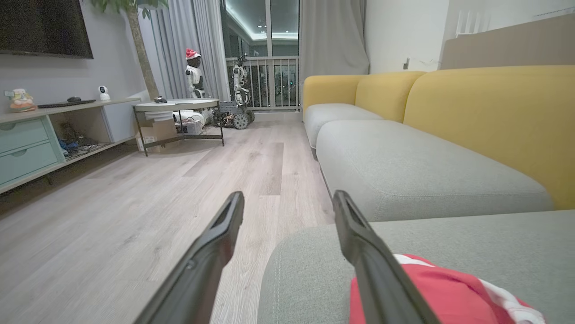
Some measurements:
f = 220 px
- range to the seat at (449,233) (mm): 417
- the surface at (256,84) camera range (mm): 3840
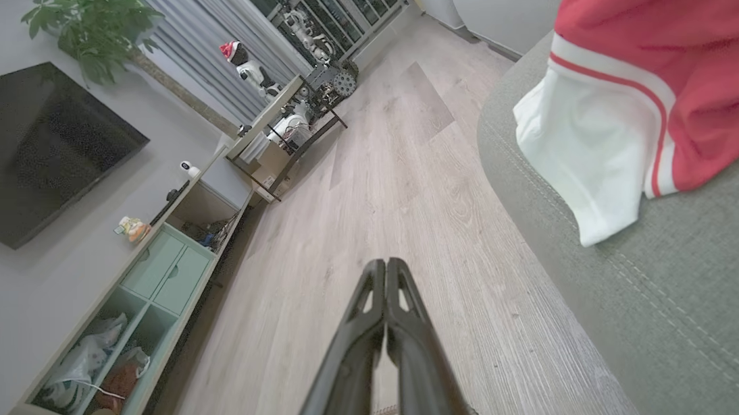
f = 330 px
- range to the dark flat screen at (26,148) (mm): 1783
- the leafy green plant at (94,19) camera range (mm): 2351
